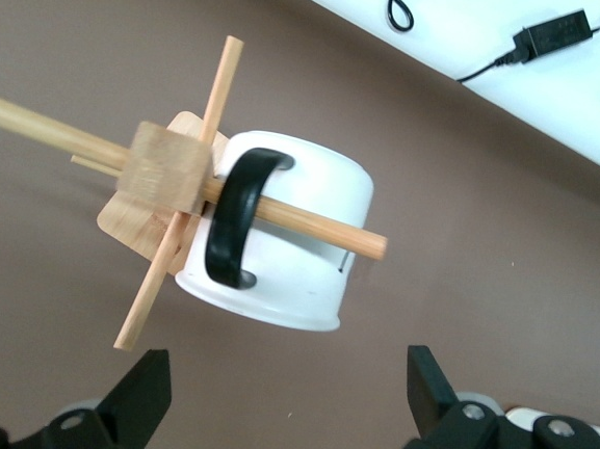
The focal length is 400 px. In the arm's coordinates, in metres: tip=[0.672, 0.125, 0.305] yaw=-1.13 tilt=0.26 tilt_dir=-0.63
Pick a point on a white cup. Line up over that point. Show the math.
White cup: at (303, 272)
Going straight down, the gripper lands at: (247, 268)
Offset right in the picture ≈ 0.010 m
Offset up in the picture ≈ 0.031 m
Picture right, in the arm's axes = (cos(yaw), sin(yaw)) = (cos(-1.13), sin(-1.13)) = (0.427, -0.904)
Picture up, in the arm's axes = (-sin(yaw), cos(yaw)) = (0.904, 0.427)
Move = offset right × picture right + offset up × picture up = 0.010 × (0.427, -0.904) + 0.031 × (0.904, 0.427) = (0.032, 0.004) m
Target = tip + move = (0.672, 0.125) + (0.032, 0.004) = (0.704, 0.129) m
Distance to move = √(0.032² + 0.004²) = 0.032 m
Lined up to begin with (within 0.02 m)? 0.032 ≥ 0.02, so no
